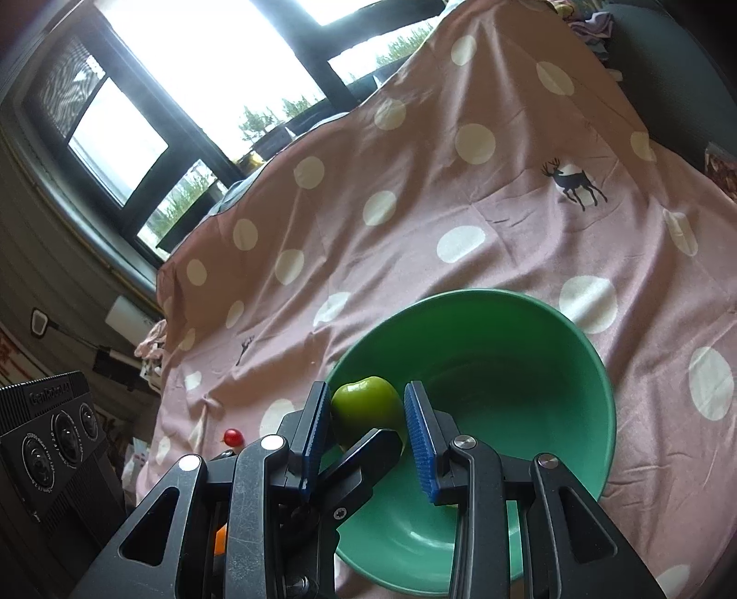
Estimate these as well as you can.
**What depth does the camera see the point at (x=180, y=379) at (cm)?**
Approx. 57.8 centimetres.

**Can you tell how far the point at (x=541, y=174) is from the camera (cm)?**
Approx. 31.4 centimetres.

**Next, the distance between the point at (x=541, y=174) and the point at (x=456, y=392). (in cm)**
Approx. 33.0 centimetres.

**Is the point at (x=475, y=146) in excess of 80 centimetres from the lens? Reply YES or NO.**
NO.

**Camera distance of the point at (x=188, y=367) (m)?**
Approx. 0.585 metres.

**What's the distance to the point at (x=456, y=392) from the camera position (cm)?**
Approx. 23.1 centimetres.

